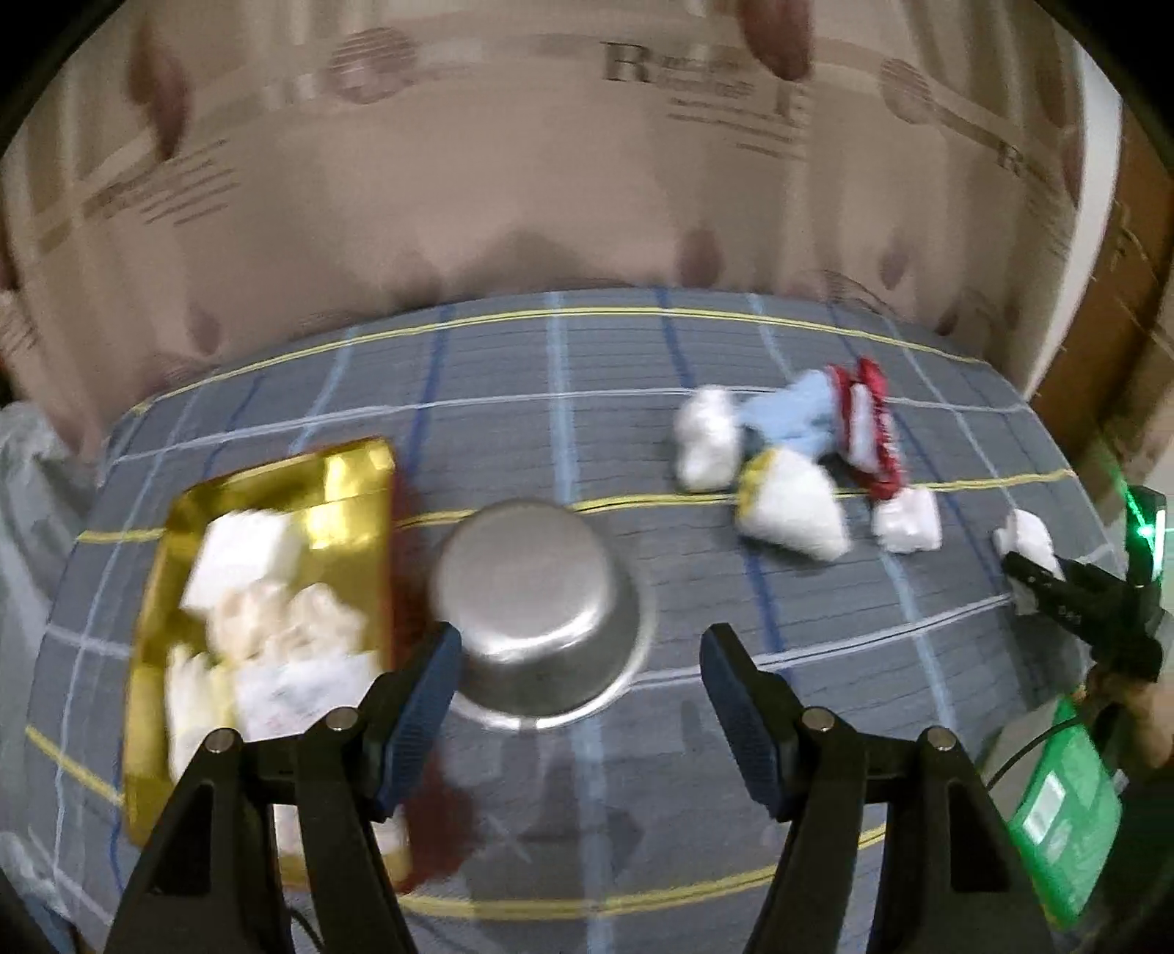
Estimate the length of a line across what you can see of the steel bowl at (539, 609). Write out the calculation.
Real size ≈ 11.1 cm
Edge pixels: (516, 499), (570, 723)
Apparent size = √((570 − 516)² + (723 − 499)²) = 230 px
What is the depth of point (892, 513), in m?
0.245
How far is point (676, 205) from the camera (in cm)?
34.7
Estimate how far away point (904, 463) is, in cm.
29.8
